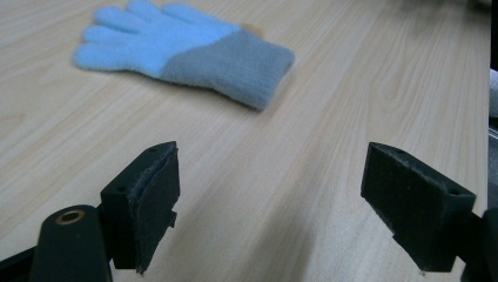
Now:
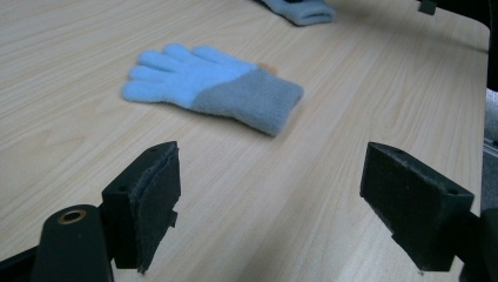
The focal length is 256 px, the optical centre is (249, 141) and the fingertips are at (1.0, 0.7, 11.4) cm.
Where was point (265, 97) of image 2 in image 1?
[250, 64]
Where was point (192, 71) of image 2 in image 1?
[161, 32]
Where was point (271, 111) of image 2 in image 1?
[257, 80]
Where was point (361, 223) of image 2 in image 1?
[360, 211]
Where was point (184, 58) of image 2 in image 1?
[152, 16]
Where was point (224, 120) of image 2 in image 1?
[202, 92]
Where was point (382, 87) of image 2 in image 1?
[381, 53]
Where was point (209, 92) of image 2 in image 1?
[182, 58]
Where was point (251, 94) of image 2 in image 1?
[234, 60]
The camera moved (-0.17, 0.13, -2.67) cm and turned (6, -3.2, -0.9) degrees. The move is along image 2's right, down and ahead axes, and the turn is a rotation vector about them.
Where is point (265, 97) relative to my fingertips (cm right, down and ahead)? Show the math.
Match in image 1: (250, 64)
Lens distortion: small
Corrected for the turn = (250, 64) rotated by (-6, 3.2, 0.9) degrees = (265, 92)
Parallax in y = 92 − 97 = -5 px, too small to triangulate
Depth by eye ≈ 18.5 cm
Right of the camera = (x − centre x) × depth ÷ focal length = (265 − 249) × 18.5 ÷ 256 = 1.2 cm
Down from the camera = (y − centre y) × depth ÷ focal length = (97 − 141) × 18.5 ÷ 256 = -3.2 cm
Offset = (right, down, depth) − fingertips = (1.2, -3.2, 18.5) − (1.0, 0.7, 11.4) = (0.2, -3.9, 7.1) cm
Between the fingers? no
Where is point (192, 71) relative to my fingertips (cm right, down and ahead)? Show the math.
Match in image 1: (161, 32)
Lens distortion: small
Corrected for the turn = (161, 32) rotated by (-6, 3.2, 0.9) degrees = (181, 63)
Parallax in x = 181 − 192 = -11 px
Pixels from centre = 181 − 249 = -68 px
Depth = (focal length × move right − pixels from centre × move ahead) ÷ parallax = (256 × (-0.17) − (-68) × (-2.67)) ÷ (-11) = (-43.52 − 181.56) ÷ (-11) = -225.08 ÷ (-11) = 20.5 cm
Right of the camera = (x − centre x) × depth ÷ focal length = (192 − 249) × 20.5 ÷ 256 = -4.6 cm
Down from the camera = (y − centre y) × depth ÷ focal length = (71 − 141) × 20.5 ÷ 256 = -5.6 cm
Offset = (right, down, depth) − fingertips = (-4.6, -5.6, 20.5) − (1.0, 0.7, 11.4) = (-5.6, -6.3, 9.1) cm
Between the fingers? no
